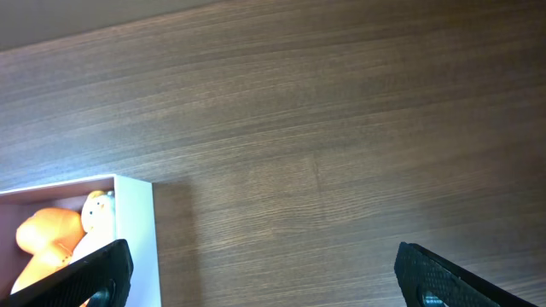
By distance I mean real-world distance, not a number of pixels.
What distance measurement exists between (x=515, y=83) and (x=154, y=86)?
549mm

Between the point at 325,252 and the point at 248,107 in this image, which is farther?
the point at 248,107

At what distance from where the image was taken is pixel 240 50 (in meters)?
0.440

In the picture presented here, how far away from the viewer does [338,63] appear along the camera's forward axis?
0.429 m

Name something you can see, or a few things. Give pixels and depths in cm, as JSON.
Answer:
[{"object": "wood-grain bench", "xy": [342, 128], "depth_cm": 40.4}]

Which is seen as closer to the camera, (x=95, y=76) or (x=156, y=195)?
(x=156, y=195)

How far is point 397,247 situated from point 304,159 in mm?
170

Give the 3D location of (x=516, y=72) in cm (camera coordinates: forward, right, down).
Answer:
(41.5, 37.3, -12.1)

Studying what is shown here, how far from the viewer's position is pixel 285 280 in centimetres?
35.9

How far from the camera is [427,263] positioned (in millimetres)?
78

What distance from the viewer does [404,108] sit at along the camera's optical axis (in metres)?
0.408

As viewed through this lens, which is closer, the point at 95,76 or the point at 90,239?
the point at 90,239

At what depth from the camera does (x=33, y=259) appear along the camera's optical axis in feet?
1.033

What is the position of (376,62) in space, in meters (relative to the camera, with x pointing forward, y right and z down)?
(0.427, 0.165, -0.139)

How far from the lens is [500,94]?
1.339ft

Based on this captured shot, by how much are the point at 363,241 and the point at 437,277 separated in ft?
1.035

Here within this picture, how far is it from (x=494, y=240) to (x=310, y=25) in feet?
1.331

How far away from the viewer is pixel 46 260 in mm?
309
